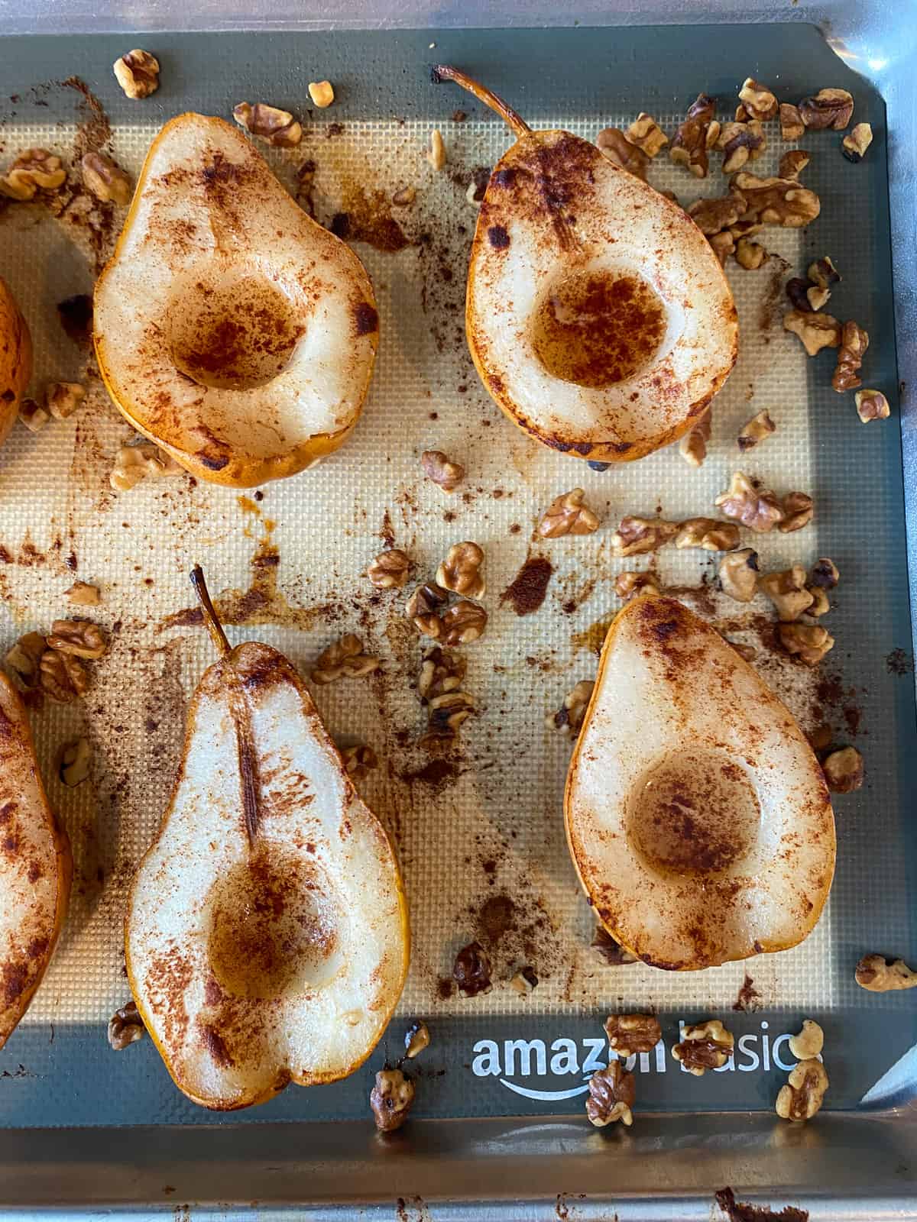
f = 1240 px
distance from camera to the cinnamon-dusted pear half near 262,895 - 33 cm.
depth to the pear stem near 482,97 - 34 cm.
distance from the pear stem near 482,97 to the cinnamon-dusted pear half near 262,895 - 23 cm.
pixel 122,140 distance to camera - 36 cm.
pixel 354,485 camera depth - 36 cm.
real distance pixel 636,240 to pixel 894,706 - 15 cm.
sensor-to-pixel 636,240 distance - 33 cm.
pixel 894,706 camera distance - 36 cm.
